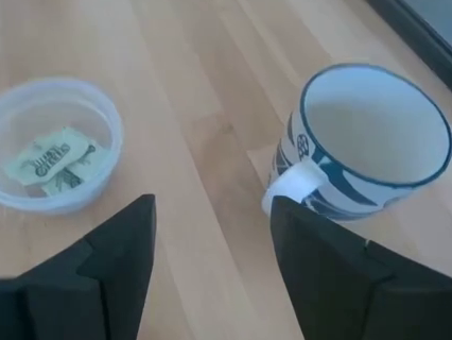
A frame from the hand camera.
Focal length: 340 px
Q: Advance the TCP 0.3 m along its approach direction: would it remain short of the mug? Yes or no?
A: No
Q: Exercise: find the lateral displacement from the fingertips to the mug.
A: Right 0.115 m
